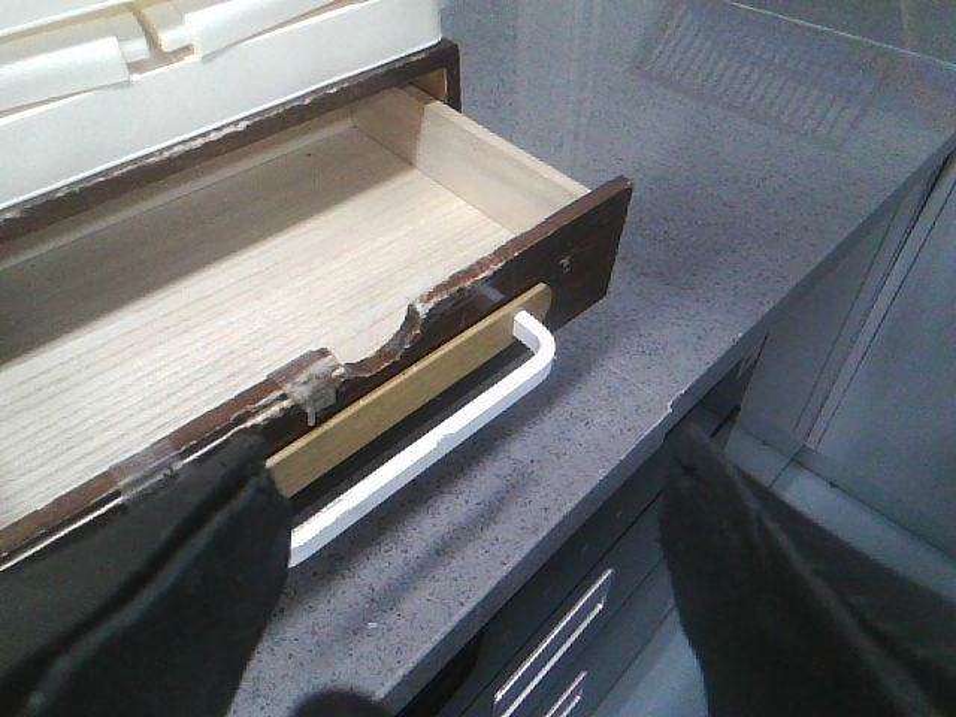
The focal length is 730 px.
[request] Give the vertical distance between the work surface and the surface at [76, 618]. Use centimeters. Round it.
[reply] 32 centimeters
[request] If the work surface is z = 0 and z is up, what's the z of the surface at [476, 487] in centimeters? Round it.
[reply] 0 centimeters
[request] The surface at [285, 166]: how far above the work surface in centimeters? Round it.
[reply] 13 centimeters
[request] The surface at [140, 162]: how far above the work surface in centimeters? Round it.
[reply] 21 centimeters
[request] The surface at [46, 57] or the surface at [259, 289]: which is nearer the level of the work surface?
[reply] the surface at [259, 289]
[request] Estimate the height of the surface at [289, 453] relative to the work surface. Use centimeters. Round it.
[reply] 16 centimeters
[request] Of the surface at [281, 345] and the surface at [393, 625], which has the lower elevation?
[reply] the surface at [393, 625]
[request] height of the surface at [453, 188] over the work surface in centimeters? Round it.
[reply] 13 centimeters
